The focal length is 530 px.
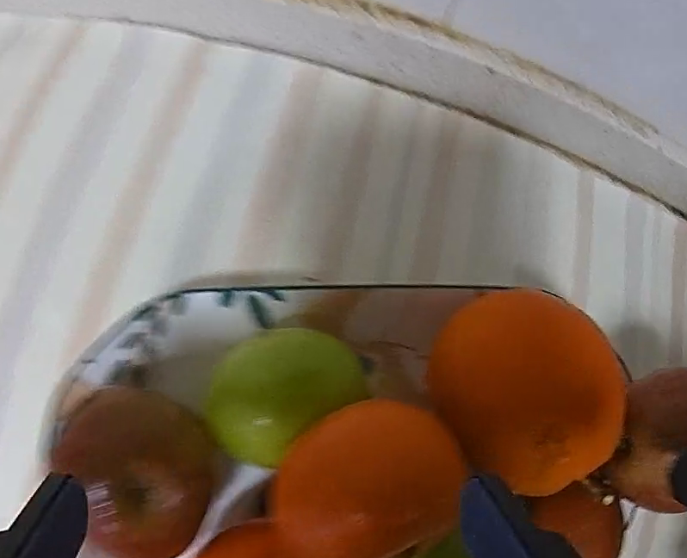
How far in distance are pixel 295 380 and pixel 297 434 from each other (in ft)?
0.06

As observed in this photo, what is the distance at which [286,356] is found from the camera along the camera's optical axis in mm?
178

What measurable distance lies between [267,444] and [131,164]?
0.510ft

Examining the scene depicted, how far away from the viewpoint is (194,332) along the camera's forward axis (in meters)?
0.21

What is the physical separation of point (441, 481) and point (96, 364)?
0.442 feet

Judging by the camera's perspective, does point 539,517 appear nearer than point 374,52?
Yes

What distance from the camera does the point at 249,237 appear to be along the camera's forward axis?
24.2cm

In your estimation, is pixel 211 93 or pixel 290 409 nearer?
pixel 290 409

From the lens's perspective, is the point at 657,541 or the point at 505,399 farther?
the point at 657,541

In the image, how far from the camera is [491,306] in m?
0.19

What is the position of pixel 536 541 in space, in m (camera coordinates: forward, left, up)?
(0.084, -0.037, -0.046)

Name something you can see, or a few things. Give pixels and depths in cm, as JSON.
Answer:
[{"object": "white ledge", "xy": [354, 29], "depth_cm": 25.1}, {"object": "patterned plate", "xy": [129, 340], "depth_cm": 19.5}]

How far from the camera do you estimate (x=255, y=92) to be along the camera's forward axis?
0.27 m

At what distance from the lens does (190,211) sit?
0.788 ft

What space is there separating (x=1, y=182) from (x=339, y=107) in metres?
0.18

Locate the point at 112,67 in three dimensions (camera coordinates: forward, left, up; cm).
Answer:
(25.4, 12.2, 11.9)

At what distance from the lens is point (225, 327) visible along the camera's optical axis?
0.21 metres

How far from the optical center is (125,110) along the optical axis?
0.813 feet
